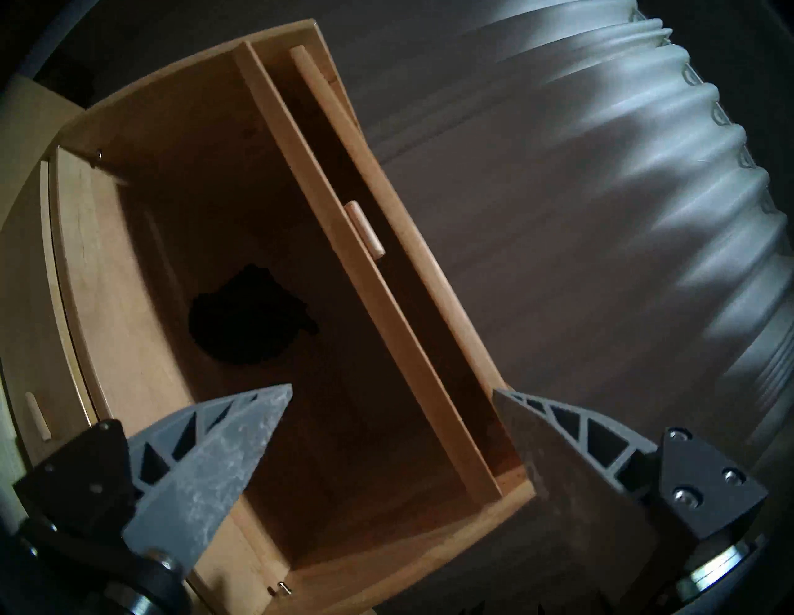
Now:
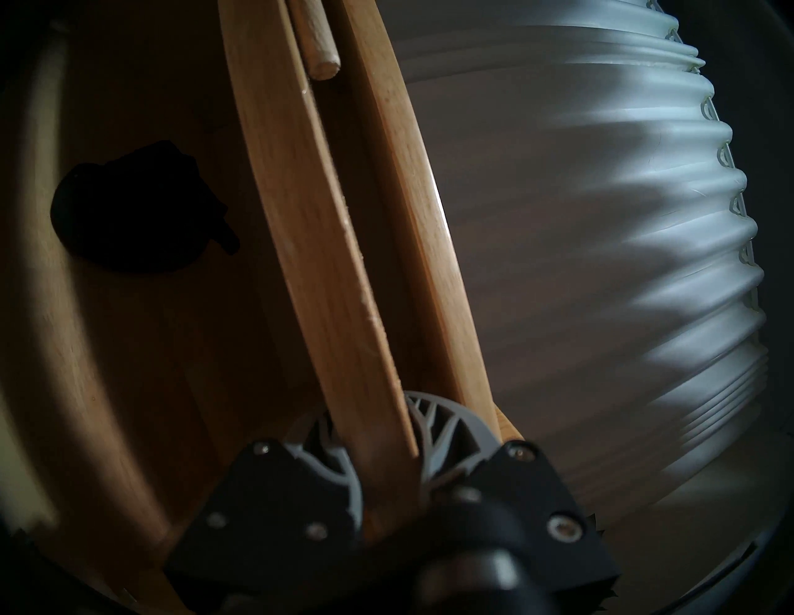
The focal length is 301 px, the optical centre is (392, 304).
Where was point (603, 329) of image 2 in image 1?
[653, 320]
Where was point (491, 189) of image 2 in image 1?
[509, 218]
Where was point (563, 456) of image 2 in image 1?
hidden
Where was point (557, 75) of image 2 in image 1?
[541, 96]
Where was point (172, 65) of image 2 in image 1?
[234, 203]
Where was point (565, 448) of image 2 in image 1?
hidden
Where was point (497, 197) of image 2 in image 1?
[516, 223]
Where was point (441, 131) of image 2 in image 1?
[450, 180]
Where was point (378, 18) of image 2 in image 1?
[387, 182]
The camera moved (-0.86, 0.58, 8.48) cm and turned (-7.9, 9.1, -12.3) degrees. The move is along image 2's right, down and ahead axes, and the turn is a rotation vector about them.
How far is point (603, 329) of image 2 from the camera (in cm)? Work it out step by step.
Same point in image 1: (653, 320)
Lens distortion: too large to triangulate
Estimated depth: about 103.5 cm
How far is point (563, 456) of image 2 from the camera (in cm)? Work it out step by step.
Same point in image 1: hidden, so can't triangulate
Estimated depth: about 104.7 cm
